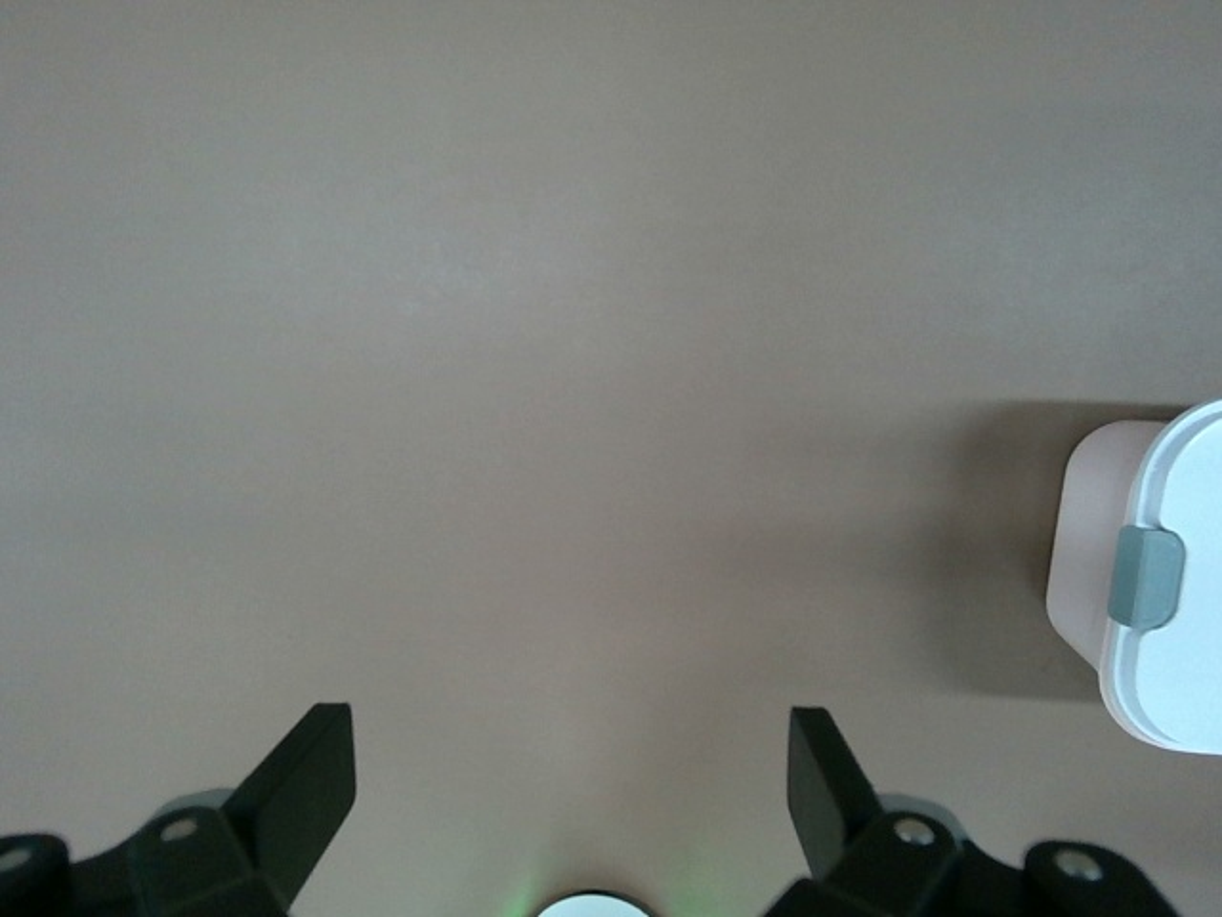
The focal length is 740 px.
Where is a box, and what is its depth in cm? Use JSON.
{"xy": [1156, 575], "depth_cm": 46.3}
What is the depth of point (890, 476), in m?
0.624
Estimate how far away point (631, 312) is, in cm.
61.2
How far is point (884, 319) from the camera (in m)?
0.601
